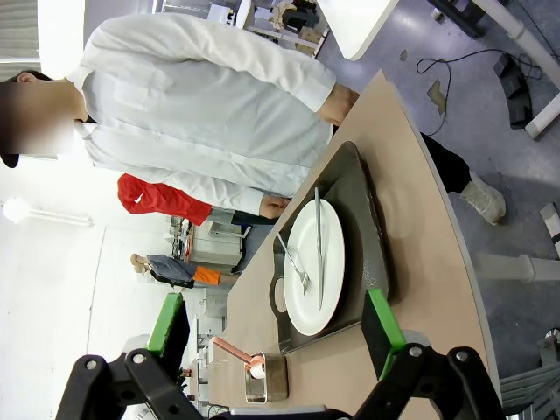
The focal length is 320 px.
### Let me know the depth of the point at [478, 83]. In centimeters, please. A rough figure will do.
Roughly 119 centimeters from the viewpoint.

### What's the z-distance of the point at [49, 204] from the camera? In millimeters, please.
Depth: 4701 millimeters.

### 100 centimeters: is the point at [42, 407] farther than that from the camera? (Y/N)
Y.

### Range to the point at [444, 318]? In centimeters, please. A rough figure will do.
Maybe 31 centimeters.

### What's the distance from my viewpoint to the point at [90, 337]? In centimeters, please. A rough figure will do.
430 centimeters.

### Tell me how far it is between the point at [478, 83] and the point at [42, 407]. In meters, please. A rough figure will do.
Estimated: 6.45 meters.

